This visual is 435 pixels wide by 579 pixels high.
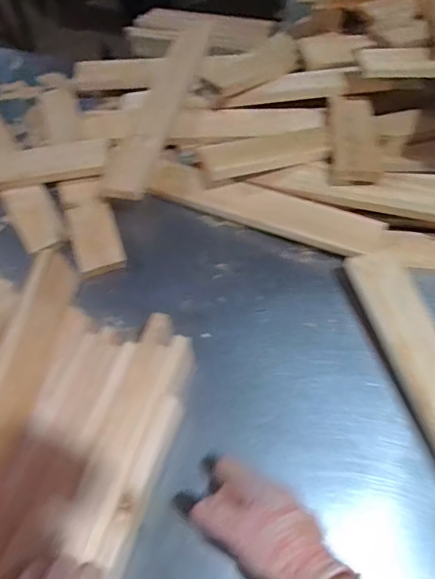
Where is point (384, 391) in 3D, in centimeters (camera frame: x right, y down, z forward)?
(22.0, 13.5, 60.6)

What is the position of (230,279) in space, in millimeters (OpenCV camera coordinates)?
(21, -16, 720)

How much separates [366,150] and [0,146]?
0.668 m

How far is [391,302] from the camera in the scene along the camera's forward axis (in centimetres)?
62.5

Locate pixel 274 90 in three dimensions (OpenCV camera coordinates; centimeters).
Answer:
(10.6, -37.4, 85.9)

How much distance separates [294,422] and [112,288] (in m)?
0.331

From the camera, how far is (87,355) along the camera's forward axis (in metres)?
0.575

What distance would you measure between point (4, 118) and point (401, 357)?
0.826 metres

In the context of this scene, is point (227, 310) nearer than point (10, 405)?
No

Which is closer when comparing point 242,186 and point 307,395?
point 307,395

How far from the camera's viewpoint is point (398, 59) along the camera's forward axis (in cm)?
77.7

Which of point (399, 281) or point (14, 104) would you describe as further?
point (14, 104)

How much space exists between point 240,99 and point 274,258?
1.088 feet

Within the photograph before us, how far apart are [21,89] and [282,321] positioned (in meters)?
0.765

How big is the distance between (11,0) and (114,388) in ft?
7.397

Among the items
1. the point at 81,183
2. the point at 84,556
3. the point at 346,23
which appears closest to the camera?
the point at 84,556

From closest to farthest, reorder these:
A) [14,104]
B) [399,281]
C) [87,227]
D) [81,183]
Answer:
[399,281] → [87,227] → [81,183] → [14,104]

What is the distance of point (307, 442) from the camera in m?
0.588

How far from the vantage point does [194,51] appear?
0.910 meters

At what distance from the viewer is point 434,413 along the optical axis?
22.10 inches

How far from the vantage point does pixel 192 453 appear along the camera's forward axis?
57.7 cm

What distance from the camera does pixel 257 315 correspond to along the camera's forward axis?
2.262ft

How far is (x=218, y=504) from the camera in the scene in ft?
1.426
